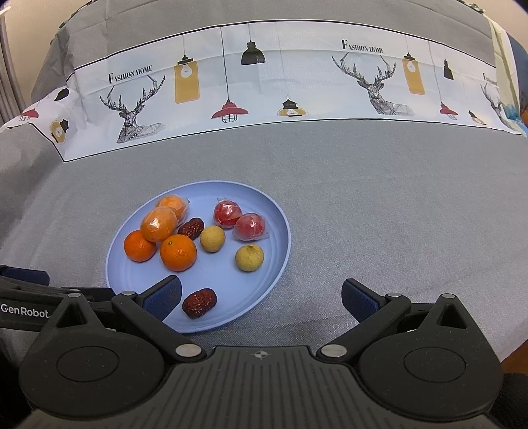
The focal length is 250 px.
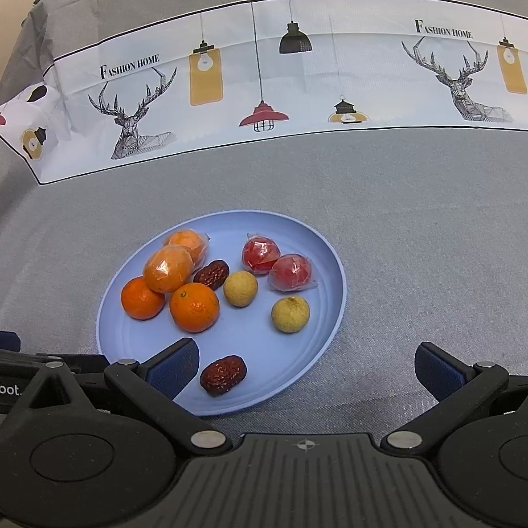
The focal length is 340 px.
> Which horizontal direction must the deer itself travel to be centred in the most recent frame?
left
